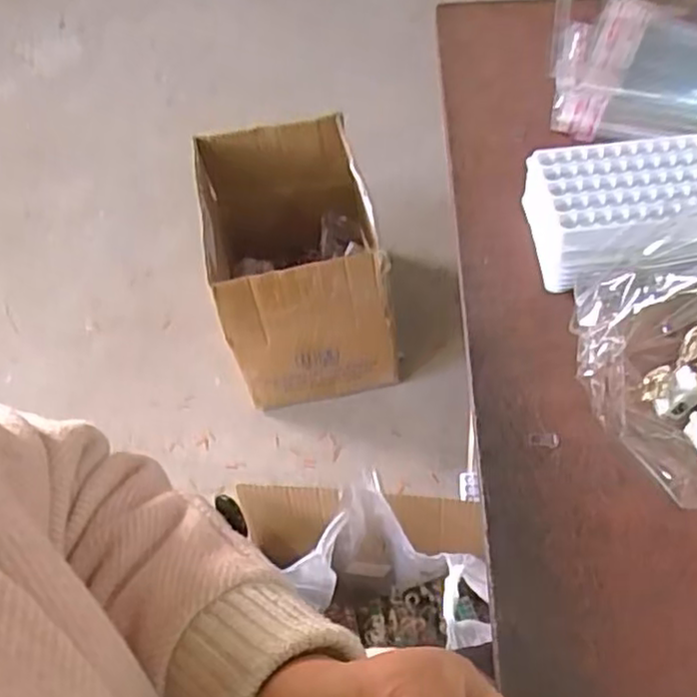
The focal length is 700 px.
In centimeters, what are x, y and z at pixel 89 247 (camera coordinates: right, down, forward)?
(-56.0, -20.3, 172.6)

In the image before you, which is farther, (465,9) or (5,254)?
(5,254)

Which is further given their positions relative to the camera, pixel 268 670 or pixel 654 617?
pixel 654 617

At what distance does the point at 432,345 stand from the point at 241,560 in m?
1.128

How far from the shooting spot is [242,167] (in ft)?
4.690

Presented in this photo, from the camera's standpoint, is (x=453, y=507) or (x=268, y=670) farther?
(x=453, y=507)

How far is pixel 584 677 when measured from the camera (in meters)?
0.323

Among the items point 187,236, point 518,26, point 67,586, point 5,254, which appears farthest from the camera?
point 5,254

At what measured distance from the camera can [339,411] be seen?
1313 millimetres

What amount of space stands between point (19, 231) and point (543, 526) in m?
1.723

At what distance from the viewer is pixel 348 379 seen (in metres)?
1.309

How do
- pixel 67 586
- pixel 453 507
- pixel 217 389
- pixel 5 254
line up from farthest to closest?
1. pixel 5 254
2. pixel 217 389
3. pixel 453 507
4. pixel 67 586

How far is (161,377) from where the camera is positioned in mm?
1456

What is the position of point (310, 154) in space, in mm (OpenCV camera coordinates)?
(-55, -328, 1352)

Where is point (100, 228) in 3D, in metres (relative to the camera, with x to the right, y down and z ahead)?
(-0.540, -0.247, 1.744)

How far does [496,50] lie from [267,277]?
0.559 meters

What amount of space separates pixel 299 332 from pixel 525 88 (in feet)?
2.219

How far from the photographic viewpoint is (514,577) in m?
0.360

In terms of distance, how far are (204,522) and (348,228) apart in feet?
3.028

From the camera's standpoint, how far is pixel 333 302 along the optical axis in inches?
45.98

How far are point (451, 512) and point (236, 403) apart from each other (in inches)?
23.90

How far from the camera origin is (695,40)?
61.9cm

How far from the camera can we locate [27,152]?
1.976 meters
